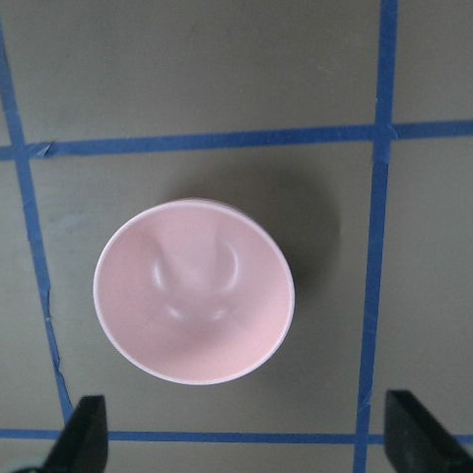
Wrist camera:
- Teleop check — nudging the hand 9.4cm forward, would it still be short of the bowl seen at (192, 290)?
= yes
- Left or right: which way must the jaws travel to line up with the bowl?
= left
